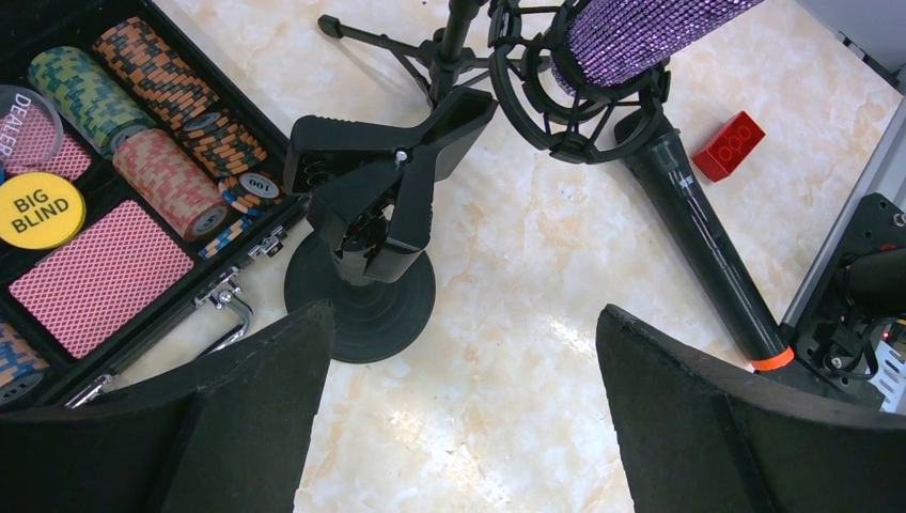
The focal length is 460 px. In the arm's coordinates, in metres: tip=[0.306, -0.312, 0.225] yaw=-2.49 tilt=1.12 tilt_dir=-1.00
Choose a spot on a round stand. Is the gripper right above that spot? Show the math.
Round stand: pixel (381, 310)
Going straight down, the gripper lands at: (413, 348)
Error right in the image ≈ -0.026 m
Error up in the image ≈ 0.026 m
Image right, in the arm's axes = (cos(yaw), sin(yaw)) = (cos(-2.49), sin(-2.49)) = (-0.795, -0.606)
Image up, in the arm's axes = (-sin(yaw), cos(yaw)) = (0.606, -0.795)
Move = error right * image right + error up * image up = -0.026 * (-0.795, -0.606) + 0.026 * (0.606, -0.795) = (0.036, -0.005) m
Target = tip + move = (0.306, -0.312) + (0.036, -0.005) = (0.342, -0.317) m
Length of the move = sqrt(0.036^2 + (-0.005)^2) = 0.036 m
Lined up (within 0.02 m)? 0.036 >= 0.02, so no
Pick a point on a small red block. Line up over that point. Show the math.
Small red block: pixel (734, 141)
Going straight down, the gripper lands at: (413, 348)
Error right in the image ≈ 0.288 m
Error up in the image ≈ 0.191 m
Image right, in the arm's axes = (cos(yaw), sin(yaw)) = (cos(-2.49), sin(-2.49)) = (-0.795, -0.606)
Image up, in the arm's axes = (-sin(yaw), cos(yaw)) = (0.606, -0.795)
Move = error right * image right + error up * image up = 0.288 * (-0.795, -0.606) + 0.191 * (0.606, -0.795) = (-0.113, -0.326) m
Target = tip + move = (0.306, -0.312) + (-0.113, -0.326) = (0.193, -0.638) m
Length of the move = sqrt((-0.113)^2 + (-0.326)^2) = 0.345 m
Lined up before moving (within 0.02 m)? 0.345 >= 0.02, so no
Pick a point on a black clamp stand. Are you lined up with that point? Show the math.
Black clamp stand: pixel (366, 166)
Going straight down, the gripper lands at: (413, 348)
Error right in the image ≈ -0.032 m
Error up in the image ≈ 0.042 m
Image right, in the arm's axes = (cos(yaw), sin(yaw)) = (cos(-2.49), sin(-2.49)) = (-0.795, -0.606)
Image up, in the arm's axes = (-sin(yaw), cos(yaw)) = (0.606, -0.795)
Move = error right * image right + error up * image up = -0.032 * (-0.795, -0.606) + 0.042 * (0.606, -0.795) = (0.051, -0.014) m
Target = tip + move = (0.306, -0.312) + (0.051, -0.014) = (0.357, -0.326) m
Length of the move = sqrt(0.051^2 + (-0.014)^2) = 0.053 m
Lined up (within 0.02 m)? 0.053 >= 0.02, so no
